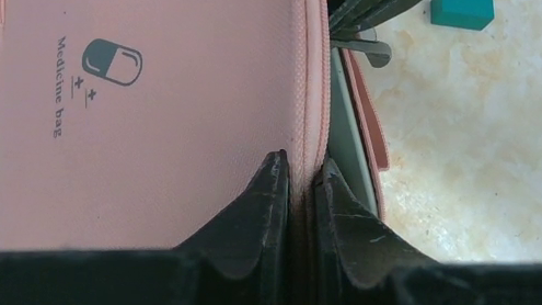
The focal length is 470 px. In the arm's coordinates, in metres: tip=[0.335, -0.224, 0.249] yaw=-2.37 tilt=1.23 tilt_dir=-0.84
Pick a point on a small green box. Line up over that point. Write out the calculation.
Small green box: pixel (462, 9)
Where the gripper would land: (301, 170)
Error right in the image ≈ 0.168 m
Error up in the image ≈ 0.199 m
Image right, in the arm's axes = (cos(yaw), sin(yaw)) = (cos(-2.37), sin(-2.37)) = (-0.717, -0.697)
Image up, in the arm's axes = (-sin(yaw), cos(yaw)) = (0.697, -0.717)
Move = error right × image right + error up × image up = 0.168 × (-0.717, -0.697) + 0.199 × (0.697, -0.717) = (0.018, -0.260) m
New position = tip + move = (0.335, -0.224) + (0.018, -0.260) = (0.353, -0.484) m
Distance to move = √(0.018² + (-0.260)²) = 0.261 m
Already lined up (within 0.02 m)? 0.261 ≥ 0.02, so no
